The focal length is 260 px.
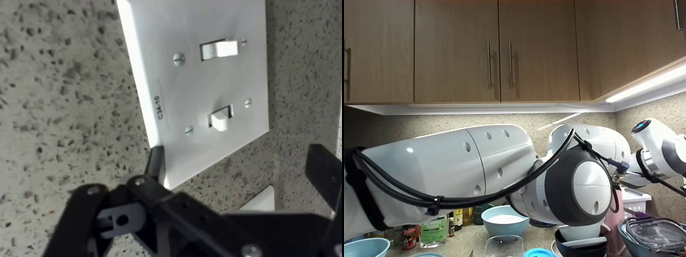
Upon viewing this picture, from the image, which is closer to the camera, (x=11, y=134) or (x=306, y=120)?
(x=11, y=134)

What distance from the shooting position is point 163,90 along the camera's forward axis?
14.9cm

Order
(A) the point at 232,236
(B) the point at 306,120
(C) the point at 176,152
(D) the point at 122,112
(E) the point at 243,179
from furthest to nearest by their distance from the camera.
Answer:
(B) the point at 306,120 → (E) the point at 243,179 → (C) the point at 176,152 → (D) the point at 122,112 → (A) the point at 232,236

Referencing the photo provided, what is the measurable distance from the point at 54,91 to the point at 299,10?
207 millimetres

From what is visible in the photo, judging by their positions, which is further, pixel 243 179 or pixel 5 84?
pixel 243 179

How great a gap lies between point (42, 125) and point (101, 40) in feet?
0.157

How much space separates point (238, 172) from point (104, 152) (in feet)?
0.395

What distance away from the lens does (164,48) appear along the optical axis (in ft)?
0.471

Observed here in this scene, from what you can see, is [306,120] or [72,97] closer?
[72,97]

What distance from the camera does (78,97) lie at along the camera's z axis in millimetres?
127

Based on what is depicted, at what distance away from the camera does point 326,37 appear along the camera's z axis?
255 millimetres

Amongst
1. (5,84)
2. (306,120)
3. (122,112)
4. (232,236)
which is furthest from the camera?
(306,120)

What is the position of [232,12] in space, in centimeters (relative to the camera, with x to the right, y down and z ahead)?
(4.0, -7.6, 16.9)

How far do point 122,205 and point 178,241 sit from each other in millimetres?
28

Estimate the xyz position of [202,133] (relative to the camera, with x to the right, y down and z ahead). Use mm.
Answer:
(21, 3, 177)

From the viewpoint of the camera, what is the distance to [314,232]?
0.276ft

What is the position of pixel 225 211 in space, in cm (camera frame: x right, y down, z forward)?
(4.5, 6.9, 21.6)

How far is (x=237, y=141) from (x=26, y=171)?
14.1cm

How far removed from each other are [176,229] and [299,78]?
21.3 centimetres

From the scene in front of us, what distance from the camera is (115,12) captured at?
0.128m

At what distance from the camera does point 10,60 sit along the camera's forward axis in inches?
4.28

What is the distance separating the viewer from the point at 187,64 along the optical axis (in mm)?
155

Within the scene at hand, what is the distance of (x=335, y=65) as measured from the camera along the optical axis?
0.924ft
